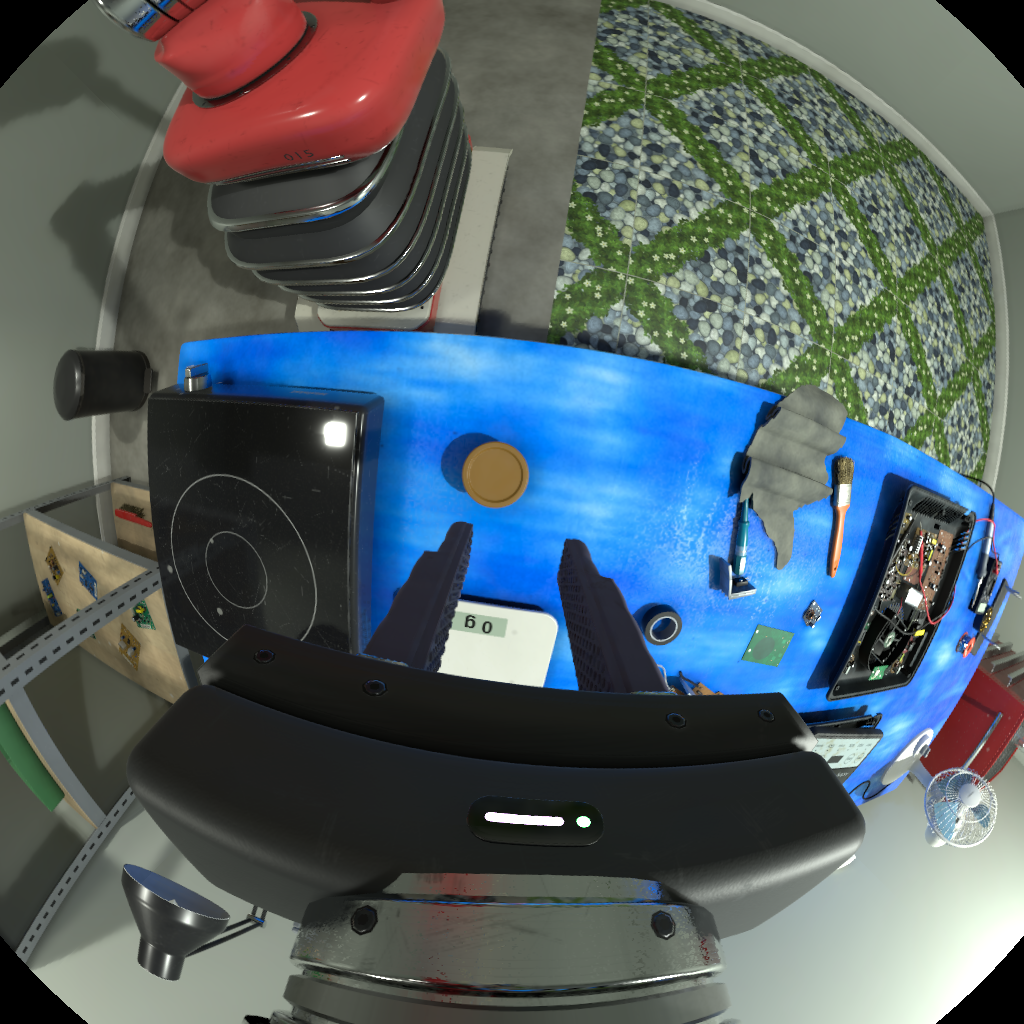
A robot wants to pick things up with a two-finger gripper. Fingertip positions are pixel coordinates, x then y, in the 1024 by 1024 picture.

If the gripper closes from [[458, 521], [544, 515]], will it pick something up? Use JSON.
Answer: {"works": false, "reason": "misses"}

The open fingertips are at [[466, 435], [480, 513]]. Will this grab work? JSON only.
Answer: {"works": true}

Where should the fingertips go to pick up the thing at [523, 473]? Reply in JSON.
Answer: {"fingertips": [[455, 458], [536, 482]]}

